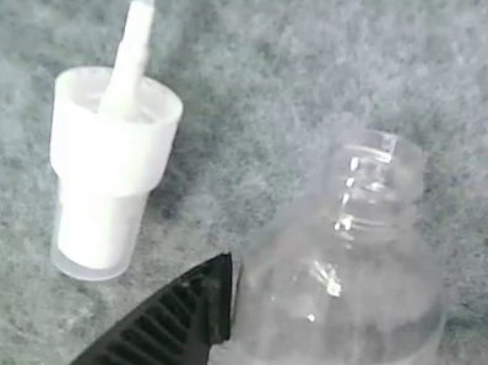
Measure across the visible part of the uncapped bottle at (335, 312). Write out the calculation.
Real span ≈ 5.4 cm
Edges: (237, 295), (441, 332)
Span in pixels = √((441 - 237)² + (332 - 295)²) = 207 px
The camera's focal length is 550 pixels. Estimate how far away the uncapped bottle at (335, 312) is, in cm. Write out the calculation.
Distance = focal length × real span / span in pixels = 550 × 5.4 / 207 = 14.3 cm
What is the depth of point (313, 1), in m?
0.11
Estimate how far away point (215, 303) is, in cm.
11.9
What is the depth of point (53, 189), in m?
0.13
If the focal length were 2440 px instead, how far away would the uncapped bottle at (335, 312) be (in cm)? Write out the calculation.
Distance = focal length × real span / span in pixels = 2440 × 5.4 / 207 = 63.7 cm
